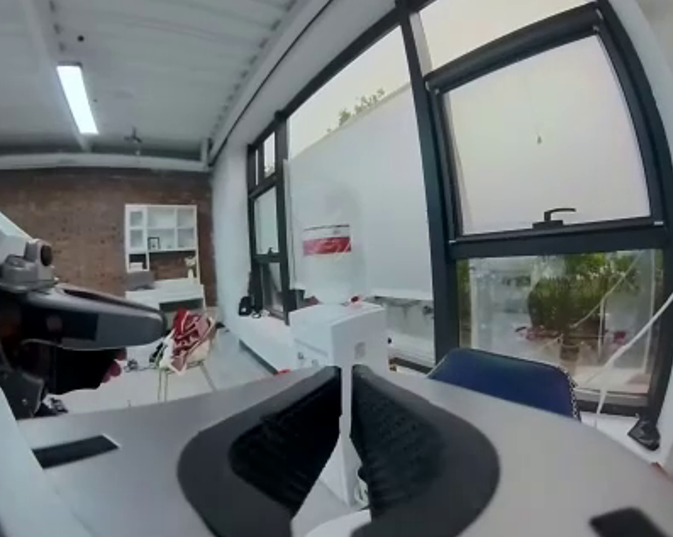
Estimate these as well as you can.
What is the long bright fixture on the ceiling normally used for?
It is normally used to light up the room.
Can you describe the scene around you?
I'm looking across a grey tabletop in a bright room with large dark-framed windows along the right side. A blue chair sits near the windows, and a white shelving unit stands at the far end. My two black gripper fingers are in the foreground, with some greenery visible outside.
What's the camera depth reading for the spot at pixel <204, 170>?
About 3.76 m.
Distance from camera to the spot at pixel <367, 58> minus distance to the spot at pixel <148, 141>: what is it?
About -1.69 m.
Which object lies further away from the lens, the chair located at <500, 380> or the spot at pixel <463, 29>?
The spot at pixel <463, 29>.
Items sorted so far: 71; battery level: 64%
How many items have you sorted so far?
I have sorted 71 items so far.
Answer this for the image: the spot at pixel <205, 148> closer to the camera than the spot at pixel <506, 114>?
No.
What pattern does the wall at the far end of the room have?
Brown brickwork
